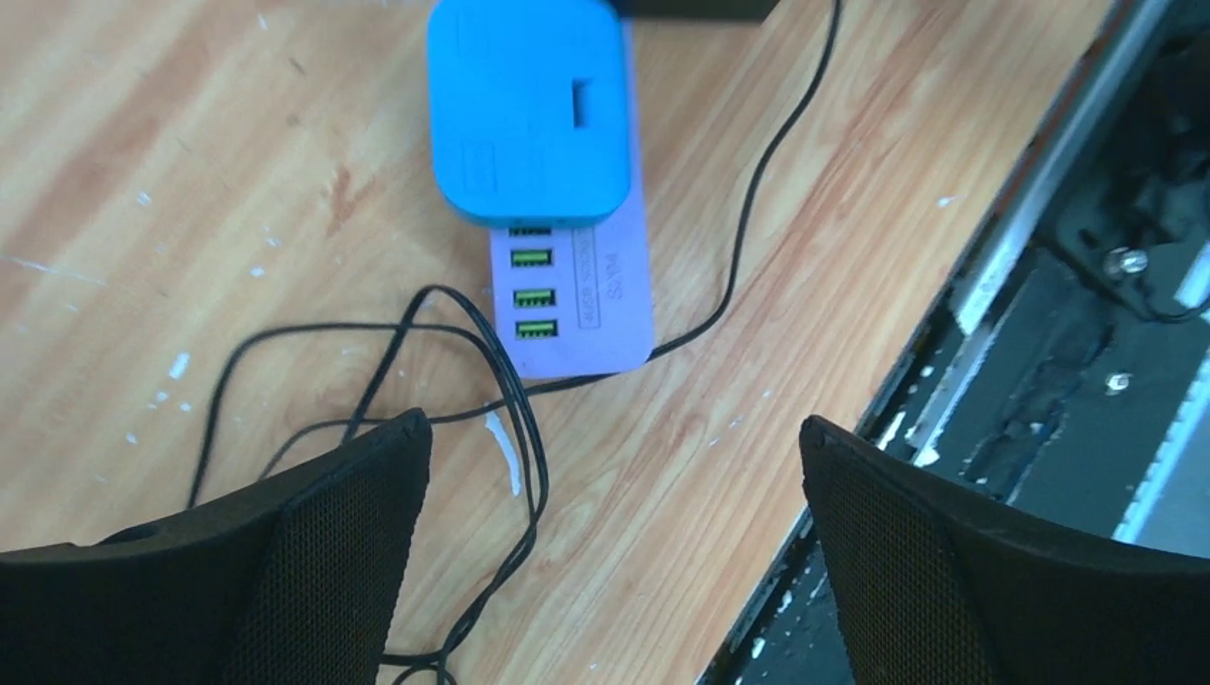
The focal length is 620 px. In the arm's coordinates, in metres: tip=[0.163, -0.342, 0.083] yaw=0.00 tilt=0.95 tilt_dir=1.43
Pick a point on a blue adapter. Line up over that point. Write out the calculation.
Blue adapter: pixel (527, 56)
Spot straight below the gripper: (575, 413)
Offset right in the image ≈ -0.022 m
Offset up in the image ≈ 0.101 m
Image right, in the arm's axes = (cos(yaw), sin(yaw)) = (cos(0.00), sin(0.00)) = (1.000, 0.000)
Image up, in the arm's axes = (-sin(yaw), cos(yaw)) = (0.000, 1.000)
Move = offset right * image right + offset up * image up = -0.022 * (1.000, 0.000) + 0.101 * (0.000, 1.000) = (-0.022, 0.101) m
New position = tip + move = (0.163, -0.342) + (-0.022, 0.101) = (0.141, -0.241) m
Length of the move = sqrt((-0.022)^2 + 0.101^2) = 0.103 m
Lined up before moving (within 0.02 m)? 0.103 >= 0.02, so no
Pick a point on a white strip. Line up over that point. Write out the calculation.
White strip: pixel (492, 417)
Spot straight below the gripper: (575, 413)
Offset right in the image ≈ -0.029 m
Offset up in the image ≈ -0.001 m
Image right, in the arm's axes = (cos(yaw), sin(yaw)) = (cos(0.00), sin(0.00)) = (1.000, 0.000)
Image up, in the arm's axes = (-sin(yaw), cos(yaw)) = (0.000, 1.000)
Move = offset right * image right + offset up * image up = -0.029 * (1.000, 0.000) + (-0.001) * (0.000, 1.000) = (-0.029, -0.001) m
New position = tip + move = (0.163, -0.342) + (-0.029, -0.001) = (0.134, -0.343) m
Length of the move = sqrt((-0.029)^2 + (-0.001)^2) = 0.029 m
Lined up before moving (within 0.02 m)? 0.029 >= 0.02, so no
